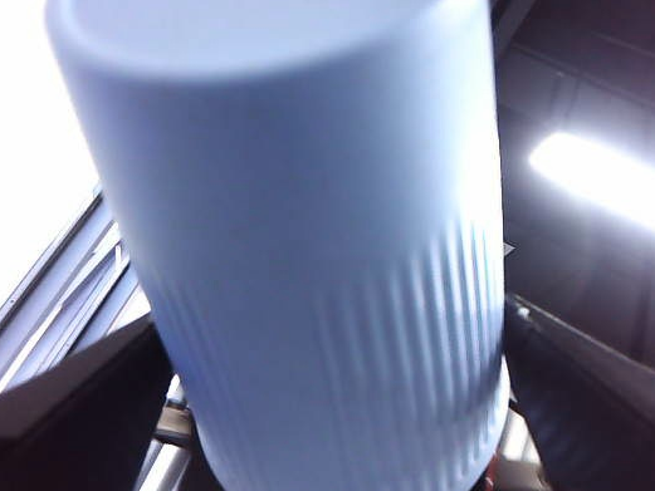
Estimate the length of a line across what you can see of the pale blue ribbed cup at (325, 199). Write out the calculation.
Real size ~ 6.1 cm
Endpoints: (116, 214), (500, 188)
Apparent size = sqrt((500 - 116)**2 + (214 - 188)**2) = 385 px
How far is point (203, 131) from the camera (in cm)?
6.9
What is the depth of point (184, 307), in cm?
8.9
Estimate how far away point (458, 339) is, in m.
0.095
